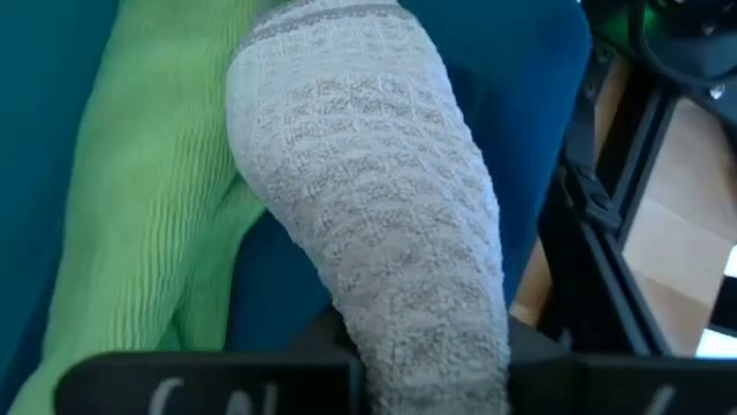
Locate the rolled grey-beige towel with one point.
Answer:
[369, 183]

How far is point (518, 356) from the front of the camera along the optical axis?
5.3 cm

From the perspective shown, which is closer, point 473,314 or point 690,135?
point 473,314

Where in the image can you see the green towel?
(151,197)

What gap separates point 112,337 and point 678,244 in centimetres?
29.3

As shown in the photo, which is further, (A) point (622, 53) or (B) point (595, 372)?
(A) point (622, 53)

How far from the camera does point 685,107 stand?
0.754 feet

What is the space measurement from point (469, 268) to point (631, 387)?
0.105 feet

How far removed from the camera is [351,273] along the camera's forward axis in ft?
0.222

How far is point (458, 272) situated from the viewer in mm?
65

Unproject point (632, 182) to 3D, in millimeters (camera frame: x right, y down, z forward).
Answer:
(157, -16, 220)

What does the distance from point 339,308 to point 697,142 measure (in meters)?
0.276

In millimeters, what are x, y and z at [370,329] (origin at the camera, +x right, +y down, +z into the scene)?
(0, 20, 62)

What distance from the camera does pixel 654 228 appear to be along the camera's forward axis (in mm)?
226

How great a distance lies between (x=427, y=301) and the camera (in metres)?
0.063

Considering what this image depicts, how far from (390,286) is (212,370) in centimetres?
3.5

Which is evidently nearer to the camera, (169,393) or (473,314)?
(169,393)

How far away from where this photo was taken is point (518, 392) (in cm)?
4.8

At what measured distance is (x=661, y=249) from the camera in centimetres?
22.7
